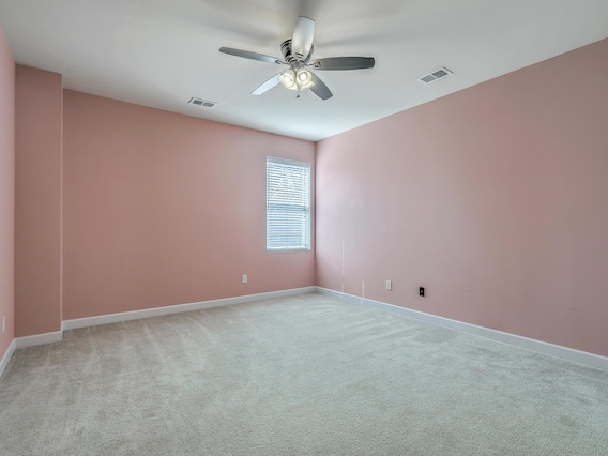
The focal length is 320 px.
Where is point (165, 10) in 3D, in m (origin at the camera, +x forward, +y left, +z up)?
(2.28, 1.00, 1.58)

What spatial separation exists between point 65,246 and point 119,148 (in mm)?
1323

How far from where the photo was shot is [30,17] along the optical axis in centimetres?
237

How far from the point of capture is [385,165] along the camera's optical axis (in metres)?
4.49

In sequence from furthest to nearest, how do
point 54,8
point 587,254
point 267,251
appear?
point 267,251, point 587,254, point 54,8

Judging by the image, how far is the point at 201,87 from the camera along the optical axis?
3.50m

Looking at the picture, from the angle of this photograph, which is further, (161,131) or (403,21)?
(161,131)

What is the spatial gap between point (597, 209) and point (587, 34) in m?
1.42

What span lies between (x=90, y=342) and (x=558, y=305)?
452 cm

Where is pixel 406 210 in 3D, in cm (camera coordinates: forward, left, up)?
(423, -136, 23)

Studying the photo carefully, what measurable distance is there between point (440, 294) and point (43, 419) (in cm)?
377

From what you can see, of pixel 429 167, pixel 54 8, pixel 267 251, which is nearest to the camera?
pixel 54 8

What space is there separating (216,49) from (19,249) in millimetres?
2698

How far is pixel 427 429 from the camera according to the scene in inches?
71.6

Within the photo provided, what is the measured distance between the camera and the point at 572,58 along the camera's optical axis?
2.79 meters

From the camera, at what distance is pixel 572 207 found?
2.81 m

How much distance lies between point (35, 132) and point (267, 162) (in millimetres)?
2927

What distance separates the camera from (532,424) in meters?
1.88

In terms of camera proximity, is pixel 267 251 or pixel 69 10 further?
pixel 267 251

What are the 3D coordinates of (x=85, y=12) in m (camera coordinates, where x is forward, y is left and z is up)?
(2.31, 1.61, 1.59)

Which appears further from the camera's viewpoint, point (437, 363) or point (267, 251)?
point (267, 251)

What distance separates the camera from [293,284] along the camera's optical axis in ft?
18.0

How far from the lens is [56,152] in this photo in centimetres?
323
